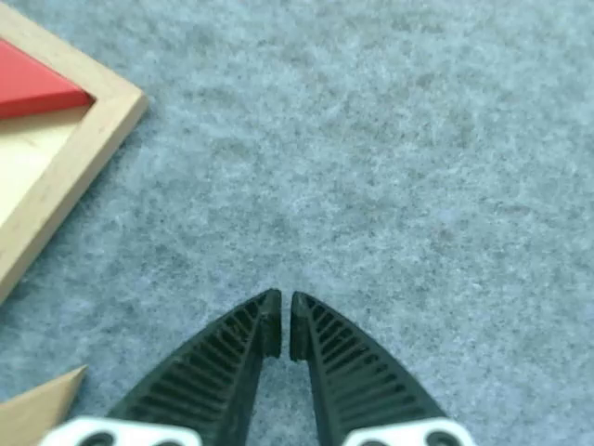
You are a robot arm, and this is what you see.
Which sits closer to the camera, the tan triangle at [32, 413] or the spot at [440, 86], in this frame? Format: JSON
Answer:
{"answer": "tan triangle at [32, 413]"}
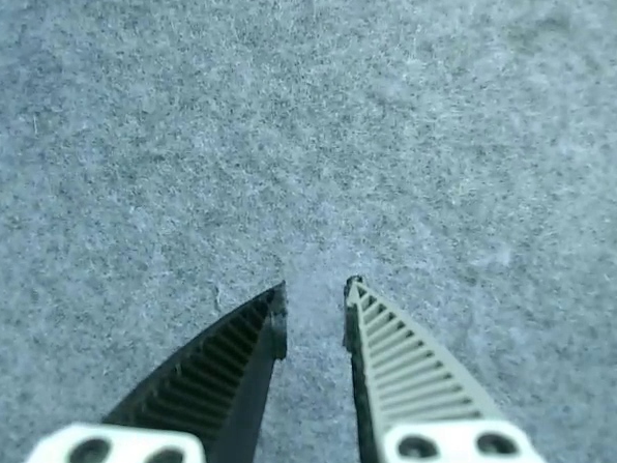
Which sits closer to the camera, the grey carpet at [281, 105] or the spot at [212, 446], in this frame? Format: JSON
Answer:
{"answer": "spot at [212, 446]"}
